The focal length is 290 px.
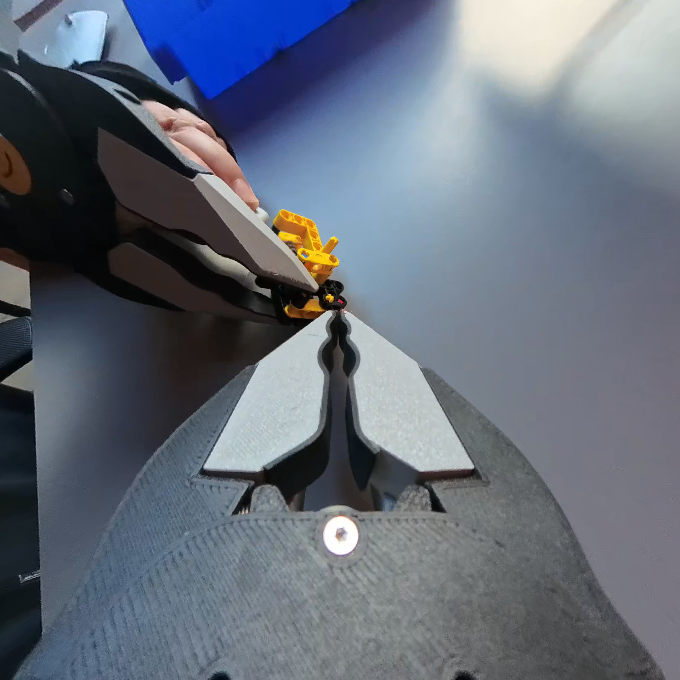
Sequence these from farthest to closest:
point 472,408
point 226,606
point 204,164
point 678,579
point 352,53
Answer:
point 352,53, point 204,164, point 678,579, point 472,408, point 226,606

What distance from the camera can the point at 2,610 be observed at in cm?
19.0

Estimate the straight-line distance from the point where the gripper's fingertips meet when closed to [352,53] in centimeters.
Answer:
24.2

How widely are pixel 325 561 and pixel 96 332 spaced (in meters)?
0.262

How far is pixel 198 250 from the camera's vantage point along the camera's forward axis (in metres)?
0.160

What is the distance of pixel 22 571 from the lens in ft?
0.671

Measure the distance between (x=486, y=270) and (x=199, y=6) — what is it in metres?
0.292

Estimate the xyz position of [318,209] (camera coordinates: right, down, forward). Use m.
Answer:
(-0.015, -0.091, 0.199)

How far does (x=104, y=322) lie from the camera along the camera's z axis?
22.5cm

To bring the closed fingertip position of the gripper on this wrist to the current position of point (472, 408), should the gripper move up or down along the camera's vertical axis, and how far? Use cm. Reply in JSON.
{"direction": "down", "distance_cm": 3.3}

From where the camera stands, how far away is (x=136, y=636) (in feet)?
0.128

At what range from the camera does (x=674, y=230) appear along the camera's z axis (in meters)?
0.134

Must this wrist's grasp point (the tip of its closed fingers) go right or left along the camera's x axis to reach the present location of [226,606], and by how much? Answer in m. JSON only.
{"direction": "left", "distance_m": 0.016}

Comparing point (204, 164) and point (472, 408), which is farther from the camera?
point (204, 164)

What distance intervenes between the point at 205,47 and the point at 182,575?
1.154ft

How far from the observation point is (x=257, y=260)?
124 millimetres

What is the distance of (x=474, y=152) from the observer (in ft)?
0.584

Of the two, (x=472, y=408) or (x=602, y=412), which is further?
(x=602, y=412)

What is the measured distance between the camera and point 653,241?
0.445 feet

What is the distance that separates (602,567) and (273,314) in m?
0.170

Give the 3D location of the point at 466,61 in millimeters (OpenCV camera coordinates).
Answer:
(90, -197, 201)

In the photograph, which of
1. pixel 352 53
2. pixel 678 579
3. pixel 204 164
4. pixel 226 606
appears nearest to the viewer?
pixel 226 606

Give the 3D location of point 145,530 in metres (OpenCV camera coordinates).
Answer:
(-0.037, 0.036, 0.054)

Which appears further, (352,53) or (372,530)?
(352,53)

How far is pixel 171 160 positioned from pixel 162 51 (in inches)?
8.48

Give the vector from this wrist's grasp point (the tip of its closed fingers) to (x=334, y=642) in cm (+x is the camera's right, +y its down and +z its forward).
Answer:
(0.0, 5.5, -11.4)

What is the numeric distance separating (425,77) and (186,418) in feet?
0.951
